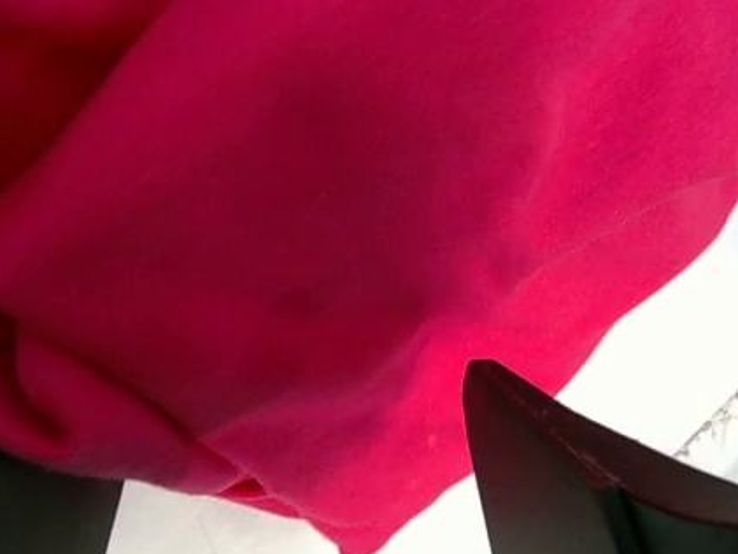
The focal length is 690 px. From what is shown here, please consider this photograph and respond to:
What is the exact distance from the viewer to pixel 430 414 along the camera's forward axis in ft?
0.570

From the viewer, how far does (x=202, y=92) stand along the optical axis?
101 millimetres

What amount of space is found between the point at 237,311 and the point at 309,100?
39 mm

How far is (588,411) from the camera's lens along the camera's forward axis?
0.336m

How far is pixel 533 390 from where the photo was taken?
0.120 meters

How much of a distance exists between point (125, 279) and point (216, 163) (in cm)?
2.3

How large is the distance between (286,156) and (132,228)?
2.8 cm

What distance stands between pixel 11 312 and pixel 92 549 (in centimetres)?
4.7

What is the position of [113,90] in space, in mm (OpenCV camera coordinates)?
(-37, -27, 98)

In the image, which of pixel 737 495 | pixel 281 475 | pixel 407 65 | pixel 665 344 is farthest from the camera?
pixel 665 344

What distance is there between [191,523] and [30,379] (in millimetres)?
100

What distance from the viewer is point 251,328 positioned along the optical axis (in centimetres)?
12.3

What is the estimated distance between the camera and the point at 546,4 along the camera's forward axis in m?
0.126

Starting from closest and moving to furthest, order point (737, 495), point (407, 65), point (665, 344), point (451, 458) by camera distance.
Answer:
point (737, 495) → point (407, 65) → point (451, 458) → point (665, 344)

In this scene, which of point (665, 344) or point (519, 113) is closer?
point (519, 113)

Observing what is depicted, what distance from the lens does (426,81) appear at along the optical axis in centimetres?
12.1

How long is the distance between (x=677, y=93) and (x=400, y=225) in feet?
0.262

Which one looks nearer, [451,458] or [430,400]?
[430,400]

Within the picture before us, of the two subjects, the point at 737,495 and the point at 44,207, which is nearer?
the point at 737,495

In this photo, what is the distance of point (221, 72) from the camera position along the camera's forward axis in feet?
0.334

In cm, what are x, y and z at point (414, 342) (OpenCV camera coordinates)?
(1.0, 1.4, 14.7)

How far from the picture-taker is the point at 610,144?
0.162m

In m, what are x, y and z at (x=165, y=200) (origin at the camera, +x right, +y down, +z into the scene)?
(-0.031, -0.012, 0.104)
